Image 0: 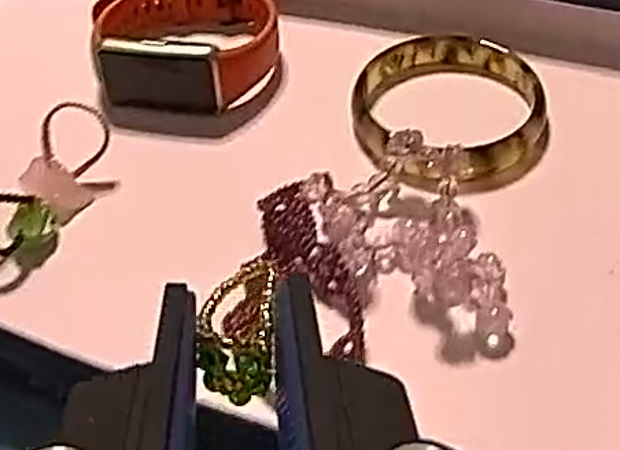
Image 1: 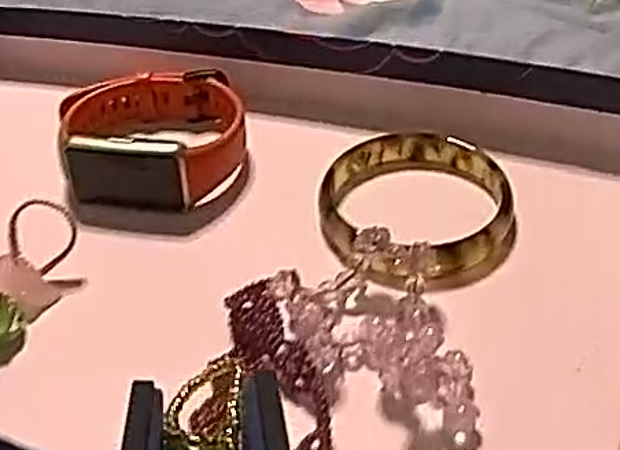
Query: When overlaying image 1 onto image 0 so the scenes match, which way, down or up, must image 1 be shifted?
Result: up
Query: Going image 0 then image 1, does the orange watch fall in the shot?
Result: yes
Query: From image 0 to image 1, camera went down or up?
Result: up
